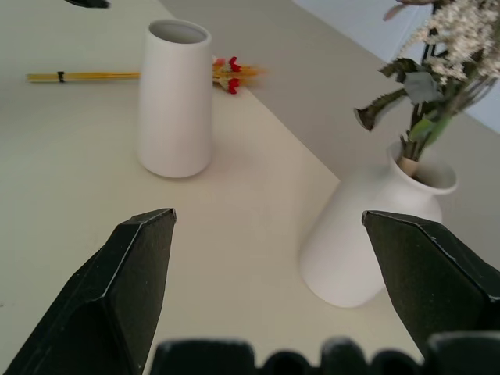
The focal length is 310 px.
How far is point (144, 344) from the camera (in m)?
0.072
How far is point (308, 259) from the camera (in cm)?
27.1
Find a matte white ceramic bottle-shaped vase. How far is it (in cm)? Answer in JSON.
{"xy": [176, 74], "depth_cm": 25.3}
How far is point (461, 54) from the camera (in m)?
0.146
